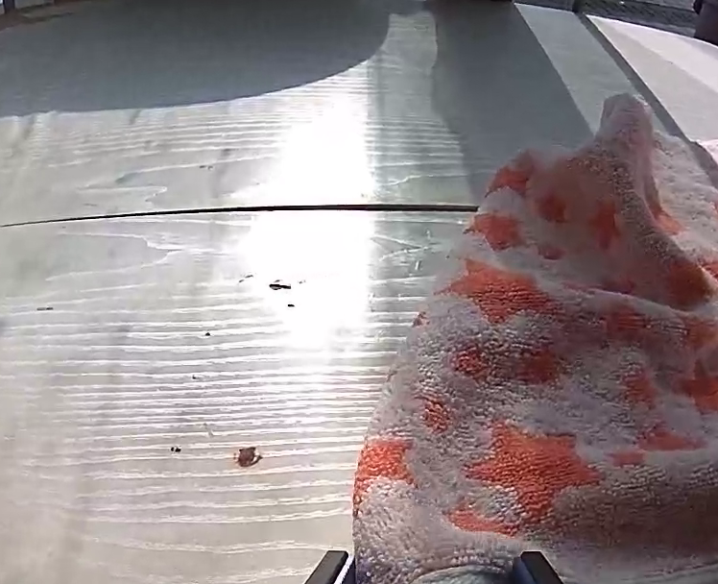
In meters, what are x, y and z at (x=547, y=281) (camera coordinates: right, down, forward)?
(0.065, -0.004, 0.245)

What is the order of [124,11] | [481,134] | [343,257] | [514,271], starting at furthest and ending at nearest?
[124,11] → [481,134] → [343,257] → [514,271]

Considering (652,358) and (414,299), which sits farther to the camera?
(414,299)

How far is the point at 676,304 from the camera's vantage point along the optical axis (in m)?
0.25

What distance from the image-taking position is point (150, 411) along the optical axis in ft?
0.71

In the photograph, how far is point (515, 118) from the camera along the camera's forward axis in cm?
39.2

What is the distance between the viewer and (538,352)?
224 mm

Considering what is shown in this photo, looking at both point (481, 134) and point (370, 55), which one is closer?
point (481, 134)

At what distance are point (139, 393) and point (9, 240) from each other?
0.11 m

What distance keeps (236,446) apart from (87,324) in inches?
3.09

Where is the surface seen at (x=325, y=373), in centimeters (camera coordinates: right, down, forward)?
(-1.1, 2.6, 23.2)

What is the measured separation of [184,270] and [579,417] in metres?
0.15

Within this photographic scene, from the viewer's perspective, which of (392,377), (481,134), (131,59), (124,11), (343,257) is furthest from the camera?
(124,11)

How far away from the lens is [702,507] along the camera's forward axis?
17.4 cm

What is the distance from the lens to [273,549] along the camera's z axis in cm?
18.0

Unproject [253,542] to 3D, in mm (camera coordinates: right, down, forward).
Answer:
(-29, 65, 182)

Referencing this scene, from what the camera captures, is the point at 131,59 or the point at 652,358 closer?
the point at 652,358

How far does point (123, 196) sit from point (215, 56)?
0.542ft

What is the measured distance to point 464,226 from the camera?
0.30m

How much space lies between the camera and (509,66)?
0.46 meters

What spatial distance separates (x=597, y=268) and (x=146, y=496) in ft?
0.58

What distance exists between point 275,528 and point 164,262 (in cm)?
12.5

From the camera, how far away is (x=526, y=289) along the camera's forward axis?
0.781 feet
